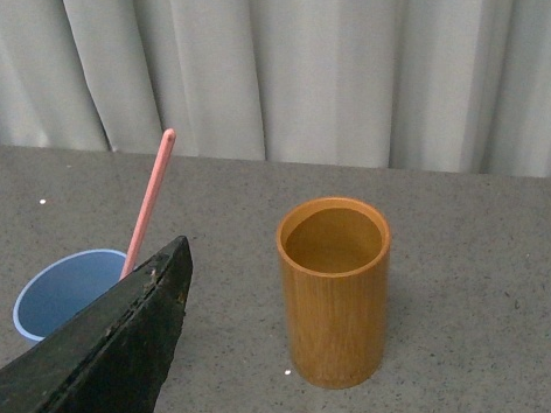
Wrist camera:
remaining fingertip advance to the squat brown-orange bamboo-look cylindrical holder = 5.6 inches
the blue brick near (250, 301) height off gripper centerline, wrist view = not in frame
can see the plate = no
